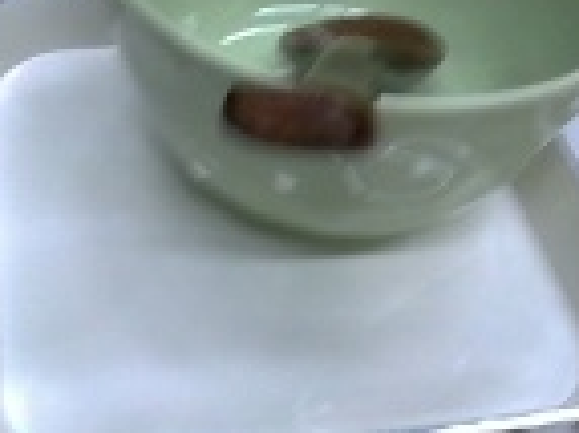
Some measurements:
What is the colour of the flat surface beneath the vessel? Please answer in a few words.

White

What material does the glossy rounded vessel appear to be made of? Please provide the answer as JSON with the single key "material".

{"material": "ceramic"}

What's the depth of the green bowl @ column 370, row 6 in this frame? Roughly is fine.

26 cm

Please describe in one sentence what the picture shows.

The picture shows a glossy pale green bowl on a white tray, with a brown object at its near rim and another brown shape seen within the bowl.

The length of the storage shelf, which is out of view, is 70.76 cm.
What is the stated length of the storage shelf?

The stated length of the storage shelf is 70.76 cm.

